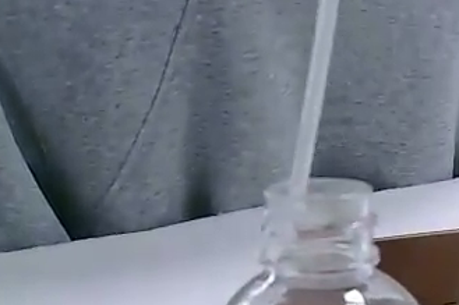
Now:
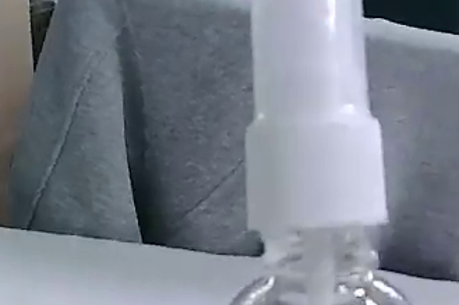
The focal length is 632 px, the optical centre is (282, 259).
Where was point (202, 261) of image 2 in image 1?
[135, 239]
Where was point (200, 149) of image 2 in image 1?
[94, 129]
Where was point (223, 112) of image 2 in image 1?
[104, 85]
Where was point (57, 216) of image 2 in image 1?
out of view
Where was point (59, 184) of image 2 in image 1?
out of view
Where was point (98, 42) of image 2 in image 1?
out of view
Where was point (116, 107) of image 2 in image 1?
out of view
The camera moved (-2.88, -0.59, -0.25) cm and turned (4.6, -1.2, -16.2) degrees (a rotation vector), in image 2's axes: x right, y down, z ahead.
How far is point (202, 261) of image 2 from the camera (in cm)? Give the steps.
Match in image 1: (135, 239)
Lens distortion: small
Corrected for the turn = (135, 239) rotated by (-4.6, 1.2, 16.2) degrees = (153, 251)
Shift in x = 153 − 202 = -49 px
Pixels from centre = 153 − 282 = -129 px
Depth = (focal length × move right − pixels from centre × move ahead) ÷ shift = (632 × (-2.88) − (-129) × (-0.25)) ÷ (-49) = (-1820.16 − 32.25) ÷ (-49) = -1852.41 ÷ (-49) = 37.8 cm
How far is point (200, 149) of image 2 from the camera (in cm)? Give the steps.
Match in image 1: (94, 129)
Lens distortion: small
Corrected for the turn = (94, 129) rotated by (-4.6, 1.2, 16.2) degrees = (147, 137)
Shift in x = 147 − 200 = -53 px
Pixels from centre = 147 − 282 = -135 px
Depth = (focal length × move right − pixels from centre × move ahead) ÷ shift = (632 × (-2.88) − (-135) × (-0.25)) ÷ (-53) = (-1820.16 − 33.75) ÷ (-53) = -1853.91 ÷ (-53) = 35.0 cm
